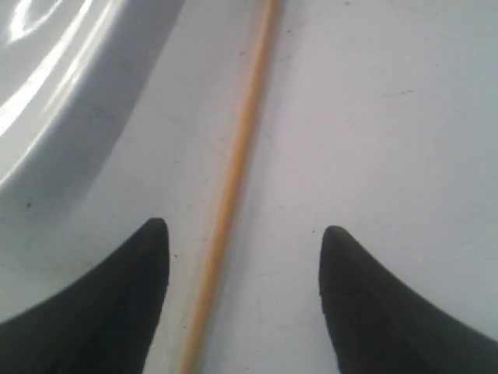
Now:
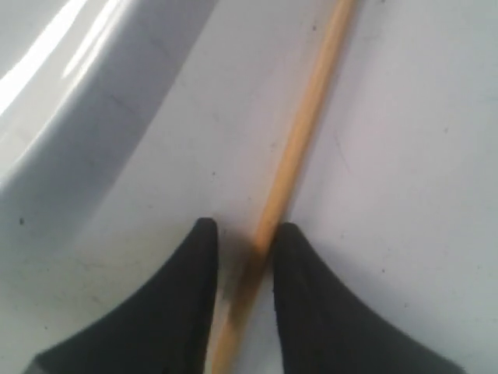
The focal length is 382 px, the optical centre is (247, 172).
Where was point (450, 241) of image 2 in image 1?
[360, 230]
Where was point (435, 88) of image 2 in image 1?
[338, 122]
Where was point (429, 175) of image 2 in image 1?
[340, 183]
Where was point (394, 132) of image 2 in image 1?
[312, 154]
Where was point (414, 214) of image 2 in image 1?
[332, 212]
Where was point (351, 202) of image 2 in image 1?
[286, 205]
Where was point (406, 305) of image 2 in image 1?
hidden
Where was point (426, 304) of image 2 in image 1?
hidden
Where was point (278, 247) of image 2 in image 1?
moved
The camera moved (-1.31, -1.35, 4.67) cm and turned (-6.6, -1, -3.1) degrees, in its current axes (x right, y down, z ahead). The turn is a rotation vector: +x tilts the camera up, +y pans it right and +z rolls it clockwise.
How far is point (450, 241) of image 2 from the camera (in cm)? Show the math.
Match in image 1: (360, 230)
Lens distortion: small
With the camera's turn undone = (360, 230) rotated by (6.6, 1, 3.1) degrees = (364, 192)
Shift in x = 364 - 450 = -86 px
Pixels from centre = 364 - 247 = 117 px
Depth = (focal length * move right - pixels from centre * move ahead) / shift = (382 * (-1.31) - 117 * 4.67) / (-86) = (-500.42 - 546.39) / (-86) = -1046.81 / (-86) = 12.2 cm
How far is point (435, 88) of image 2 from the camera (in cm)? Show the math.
Match in image 1: (338, 122)
Lens distortion: small
With the camera's turn undone = (338, 122) rotated by (6.6, 1, 3.1) degrees = (351, 81)
Shift in x = 351 - 435 = -84 px
Pixels from centre = 351 - 247 = 104 px
Depth = (focal length * move right - pixels from centre * move ahead) / shift = (382 * (-1.31) - 104 * 4.67) / (-84) = (-500.42 - 485.68) / (-84) = -986.1 / (-84) = 11.7 cm
